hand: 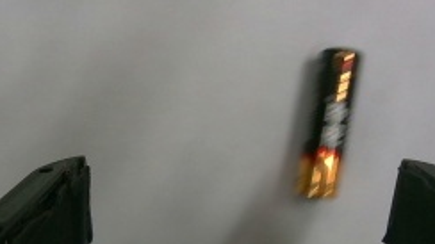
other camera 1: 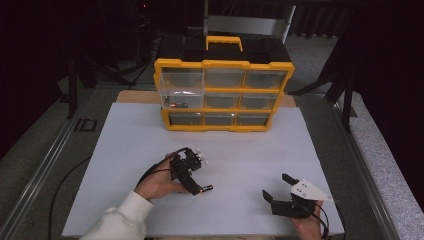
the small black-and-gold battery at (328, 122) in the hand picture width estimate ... 12 mm
